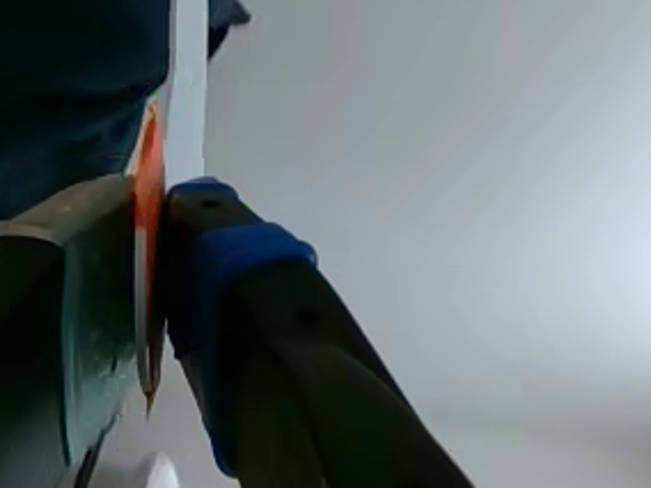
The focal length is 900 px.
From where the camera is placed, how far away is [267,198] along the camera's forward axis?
1693mm

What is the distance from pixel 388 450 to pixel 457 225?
167.5 centimetres

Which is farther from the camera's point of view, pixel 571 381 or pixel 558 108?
pixel 571 381

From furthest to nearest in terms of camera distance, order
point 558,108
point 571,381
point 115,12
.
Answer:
point 571,381
point 558,108
point 115,12

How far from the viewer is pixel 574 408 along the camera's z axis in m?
2.47

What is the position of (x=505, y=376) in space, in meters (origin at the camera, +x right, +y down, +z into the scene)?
(0.447, 0.331, 2.328)

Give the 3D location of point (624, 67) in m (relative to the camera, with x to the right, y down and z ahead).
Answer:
(0.432, -0.258, 1.330)

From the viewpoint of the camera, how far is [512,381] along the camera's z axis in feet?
7.72

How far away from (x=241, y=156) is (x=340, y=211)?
9.40 inches

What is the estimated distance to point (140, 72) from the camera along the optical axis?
1.766ft

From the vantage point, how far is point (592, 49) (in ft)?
4.29

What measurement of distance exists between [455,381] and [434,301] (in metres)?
0.46

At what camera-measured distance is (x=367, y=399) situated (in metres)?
0.08

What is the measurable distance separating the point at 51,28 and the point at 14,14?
2.2 centimetres

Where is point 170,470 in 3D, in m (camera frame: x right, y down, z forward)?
(-0.413, 0.601, 2.395)

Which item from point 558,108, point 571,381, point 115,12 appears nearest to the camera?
point 115,12

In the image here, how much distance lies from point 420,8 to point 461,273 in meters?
0.76

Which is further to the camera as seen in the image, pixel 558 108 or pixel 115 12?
pixel 558 108

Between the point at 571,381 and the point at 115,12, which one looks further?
the point at 571,381

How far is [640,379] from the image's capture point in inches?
89.15

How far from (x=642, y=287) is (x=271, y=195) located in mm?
783

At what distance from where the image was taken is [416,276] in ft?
6.29

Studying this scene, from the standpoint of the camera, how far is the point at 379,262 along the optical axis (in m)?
1.87
